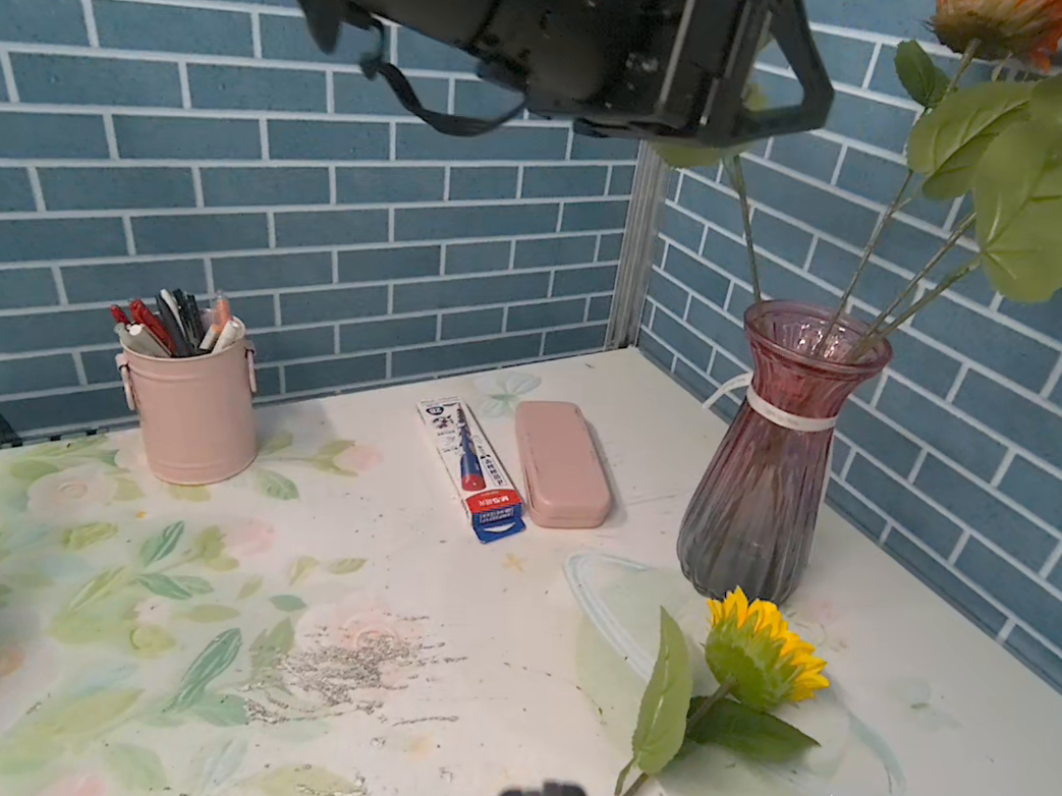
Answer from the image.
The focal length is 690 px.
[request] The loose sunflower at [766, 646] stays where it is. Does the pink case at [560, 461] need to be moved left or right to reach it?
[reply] Right.
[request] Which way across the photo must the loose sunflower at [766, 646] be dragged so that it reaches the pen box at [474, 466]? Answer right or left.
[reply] Left.
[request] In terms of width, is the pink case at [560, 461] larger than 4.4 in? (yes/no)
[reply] No.
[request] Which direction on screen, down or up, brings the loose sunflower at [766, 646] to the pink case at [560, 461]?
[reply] Up.
